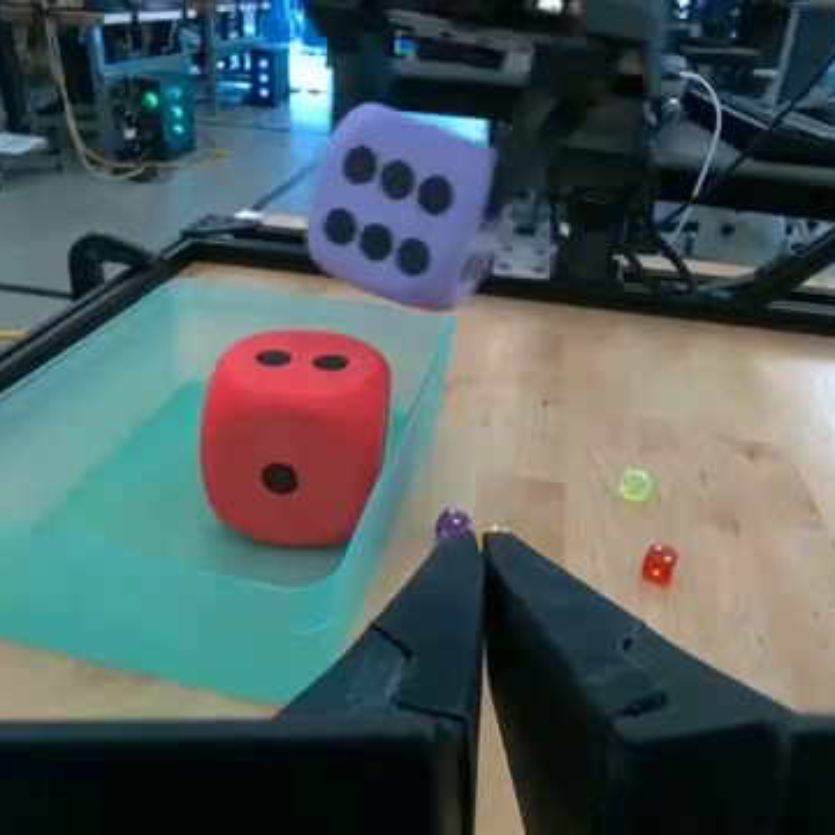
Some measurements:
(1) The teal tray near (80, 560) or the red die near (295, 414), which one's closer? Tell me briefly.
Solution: Should be the teal tray.
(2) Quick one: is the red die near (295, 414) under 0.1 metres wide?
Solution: Yes
